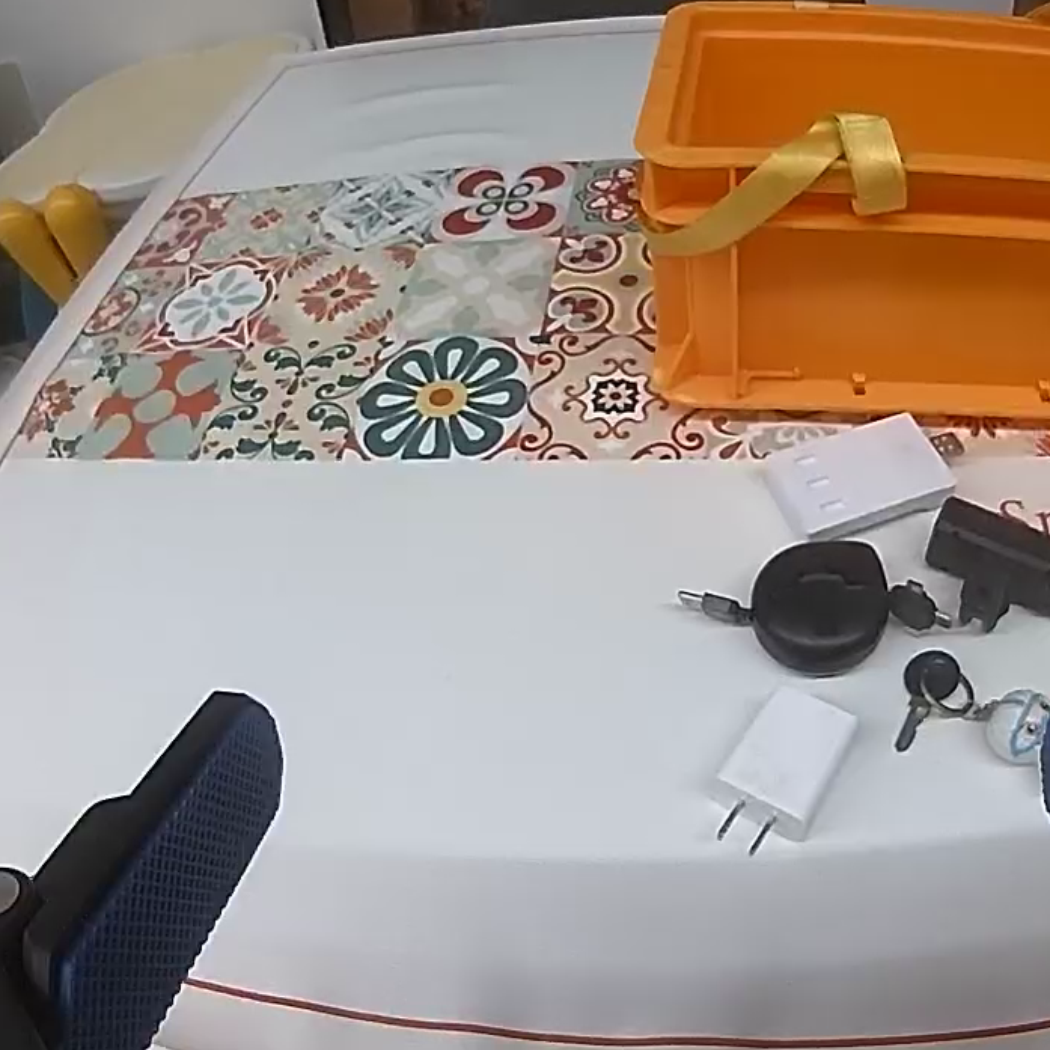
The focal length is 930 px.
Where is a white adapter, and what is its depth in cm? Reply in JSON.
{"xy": [785, 758], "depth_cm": 31.1}
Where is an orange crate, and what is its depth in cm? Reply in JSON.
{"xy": [936, 211], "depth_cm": 36.7}
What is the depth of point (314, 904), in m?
0.295
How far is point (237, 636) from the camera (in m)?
0.381
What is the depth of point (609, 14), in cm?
86.9
